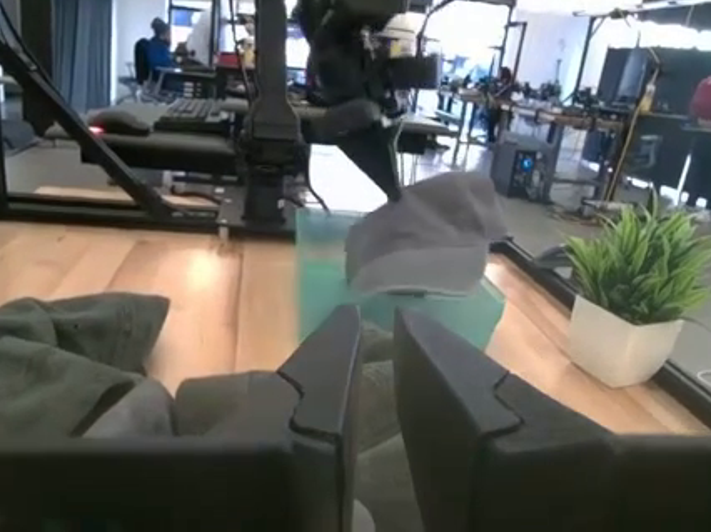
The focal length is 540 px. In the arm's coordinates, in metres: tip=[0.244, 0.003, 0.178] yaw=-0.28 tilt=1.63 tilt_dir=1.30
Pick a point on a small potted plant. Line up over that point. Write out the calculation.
Small potted plant: pixel (640, 266)
Spot straight below the gripper: below the image
Gap right in the image ~ 0.261 m
Gap up in the image ~ 0.332 m
Image right, in the arm's axes = (cos(yaw), sin(yaw)) = (cos(-0.28), sin(-0.28)) = (0.961, -0.276)
Image up, in the arm's axes = (-sin(yaw), cos(yaw)) = (0.276, 0.961)
Move = gap right * image right + gap up * image up = 0.261 * (0.961, -0.276) + 0.332 * (0.276, 0.961) = (0.342, 0.247) m
New position = tip + move = (0.244, 0.003) + (0.342, 0.247) = (0.586, 0.250) m
Distance to move = sqrt(0.342**2 + 0.247**2) = 0.422 m
Lined up before moving (within 0.02 m)? 0.422 >= 0.02, so no
